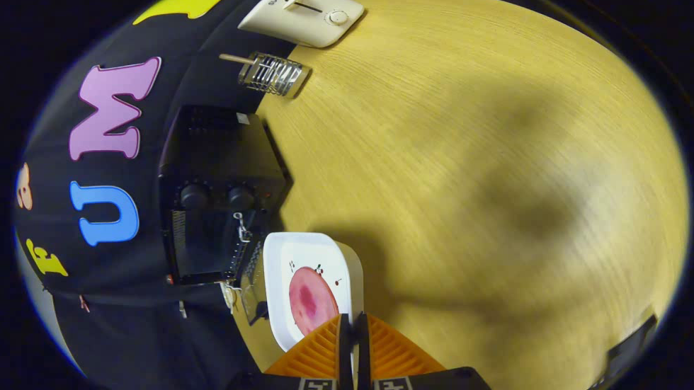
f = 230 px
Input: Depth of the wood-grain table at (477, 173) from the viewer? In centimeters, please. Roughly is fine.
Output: 15 cm
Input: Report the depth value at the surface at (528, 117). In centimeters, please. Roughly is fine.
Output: 12 cm
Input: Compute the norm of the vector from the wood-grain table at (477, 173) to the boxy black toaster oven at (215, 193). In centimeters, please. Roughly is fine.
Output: 29 cm
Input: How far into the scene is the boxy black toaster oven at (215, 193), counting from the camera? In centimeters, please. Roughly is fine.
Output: 27 cm
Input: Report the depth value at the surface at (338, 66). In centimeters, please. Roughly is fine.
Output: 27 cm
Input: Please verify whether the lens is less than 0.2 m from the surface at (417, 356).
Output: yes
